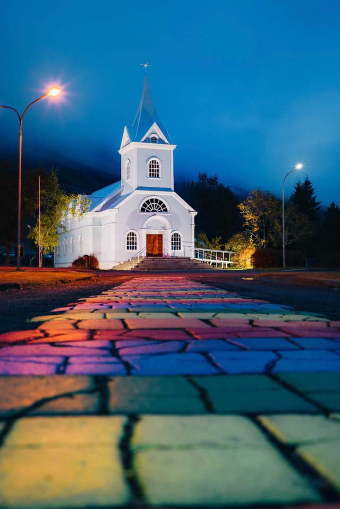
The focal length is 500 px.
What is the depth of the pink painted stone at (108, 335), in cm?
511.7
